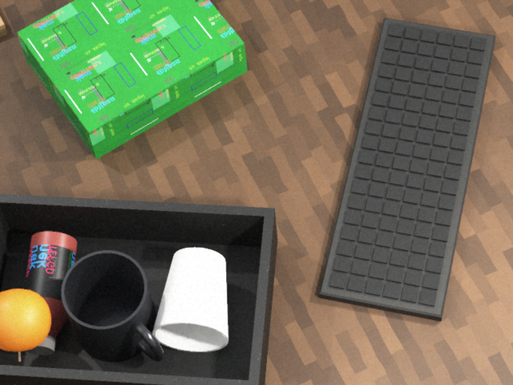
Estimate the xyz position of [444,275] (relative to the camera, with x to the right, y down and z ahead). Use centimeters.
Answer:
(19.7, 8.7, 151.7)

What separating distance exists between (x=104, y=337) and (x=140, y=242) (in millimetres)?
154

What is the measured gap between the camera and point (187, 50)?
5.305 feet

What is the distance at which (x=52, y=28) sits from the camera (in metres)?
1.641

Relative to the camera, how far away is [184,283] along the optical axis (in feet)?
4.801

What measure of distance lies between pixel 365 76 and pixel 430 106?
9.0 centimetres

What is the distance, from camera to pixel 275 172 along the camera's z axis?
5.260 ft

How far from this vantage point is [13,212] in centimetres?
153.7

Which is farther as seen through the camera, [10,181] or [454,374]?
[10,181]

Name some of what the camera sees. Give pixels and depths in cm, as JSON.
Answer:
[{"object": "mug", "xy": [110, 301], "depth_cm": 153.1}, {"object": "box", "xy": [131, 62], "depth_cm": 161.3}]

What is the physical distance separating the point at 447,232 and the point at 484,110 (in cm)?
17.0

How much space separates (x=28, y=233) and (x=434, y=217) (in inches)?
17.32

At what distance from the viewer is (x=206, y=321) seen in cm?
144.1

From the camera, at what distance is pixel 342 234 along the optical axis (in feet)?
5.063

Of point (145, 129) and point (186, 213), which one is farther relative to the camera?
point (145, 129)

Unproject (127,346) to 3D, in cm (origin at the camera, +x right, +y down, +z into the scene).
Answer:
(-13.1, 15.6, 147.5)

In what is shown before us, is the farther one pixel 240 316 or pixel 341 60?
pixel 341 60

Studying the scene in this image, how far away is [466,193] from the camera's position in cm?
157.8
